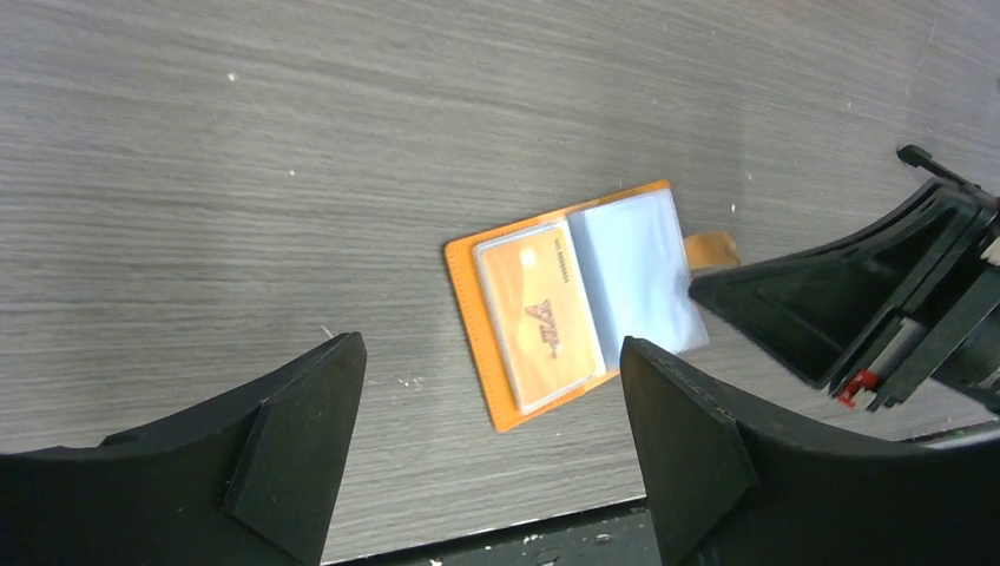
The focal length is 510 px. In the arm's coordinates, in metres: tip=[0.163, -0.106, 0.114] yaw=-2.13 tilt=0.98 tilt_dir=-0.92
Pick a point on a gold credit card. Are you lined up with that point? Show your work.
Gold credit card: at (526, 262)
Where the gripper would land if lowered straight down: (387, 326)
Offset right in the picture ≈ 0.073 m
Offset up in the picture ≈ 0.033 m
Picture right, in the arm's axes = (cos(yaw), sin(yaw)) = (cos(-2.13), sin(-2.13)) = (-0.531, -0.848)
Picture up, in the arm's axes = (-sin(yaw), cos(yaw)) = (0.848, -0.531)
Move = offset right × picture right + offset up × picture up = 0.073 × (-0.531, -0.848) + 0.033 × (0.848, -0.531) = (-0.011, -0.079) m
New position = tip + move = (0.163, -0.106) + (-0.011, -0.079) = (0.152, -0.185) m
Distance to move = √((-0.011)² + (-0.079)²) = 0.080 m
Lined up (within 0.02 m)? 0.080 ≥ 0.02, so no
